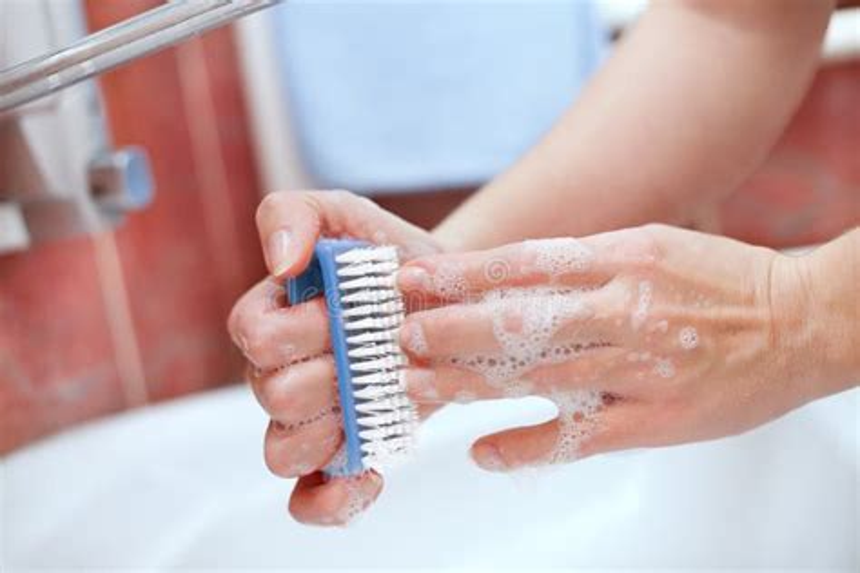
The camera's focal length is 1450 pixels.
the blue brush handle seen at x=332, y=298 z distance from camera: 51.7 centimeters.
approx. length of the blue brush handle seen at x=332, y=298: 8.5 centimeters.
